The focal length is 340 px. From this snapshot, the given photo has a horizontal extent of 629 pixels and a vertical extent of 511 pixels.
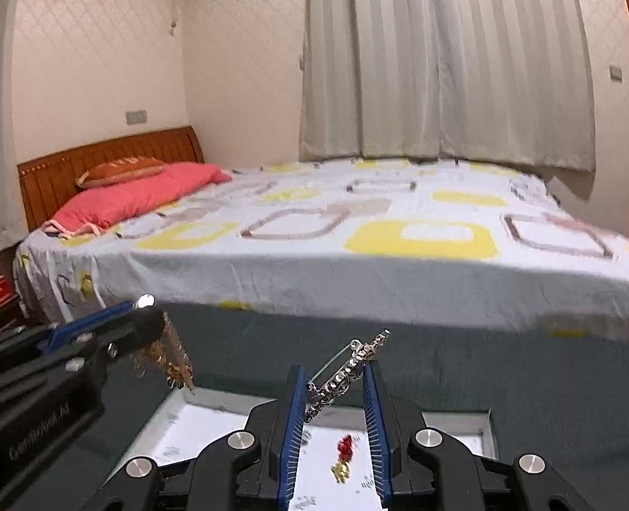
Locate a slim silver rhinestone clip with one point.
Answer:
[356,357]

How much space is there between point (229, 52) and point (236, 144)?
2.143ft

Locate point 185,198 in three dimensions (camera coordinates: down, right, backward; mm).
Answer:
(-256, -560, -1400)

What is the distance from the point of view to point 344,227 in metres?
0.69

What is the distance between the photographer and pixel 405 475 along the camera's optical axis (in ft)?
0.21

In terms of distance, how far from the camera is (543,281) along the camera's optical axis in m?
0.41

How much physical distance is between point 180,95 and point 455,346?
2407 millimetres

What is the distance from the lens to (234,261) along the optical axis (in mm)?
621

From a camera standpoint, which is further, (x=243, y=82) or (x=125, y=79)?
(x=243, y=82)

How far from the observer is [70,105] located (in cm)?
133.2

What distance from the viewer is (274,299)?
58.4 cm

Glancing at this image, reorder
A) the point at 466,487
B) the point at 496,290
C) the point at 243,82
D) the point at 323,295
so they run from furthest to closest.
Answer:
1. the point at 243,82
2. the point at 323,295
3. the point at 496,290
4. the point at 466,487

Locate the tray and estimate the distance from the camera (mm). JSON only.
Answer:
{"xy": [209, 429], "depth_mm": 308}

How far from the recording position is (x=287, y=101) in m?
1.94

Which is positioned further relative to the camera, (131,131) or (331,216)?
(131,131)

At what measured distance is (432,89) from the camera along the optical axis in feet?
5.07

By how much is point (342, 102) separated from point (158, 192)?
1.09 meters

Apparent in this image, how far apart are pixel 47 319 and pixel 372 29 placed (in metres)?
2.02

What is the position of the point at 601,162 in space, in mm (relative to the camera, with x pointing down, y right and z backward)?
(-583, 1578, -1345)
